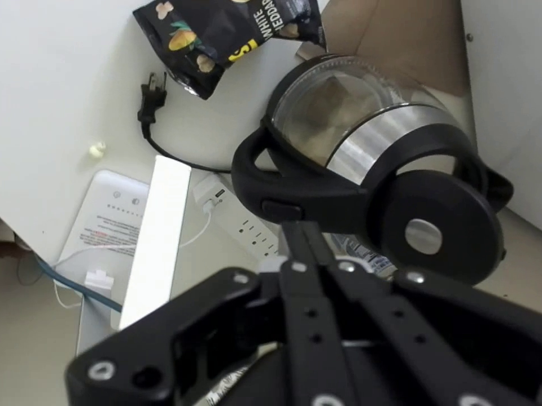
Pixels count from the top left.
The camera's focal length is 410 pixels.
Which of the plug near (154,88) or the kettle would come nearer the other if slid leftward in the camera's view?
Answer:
the kettle
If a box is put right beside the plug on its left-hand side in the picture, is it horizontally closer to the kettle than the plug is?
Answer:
no
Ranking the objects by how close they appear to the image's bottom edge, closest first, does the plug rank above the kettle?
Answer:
no
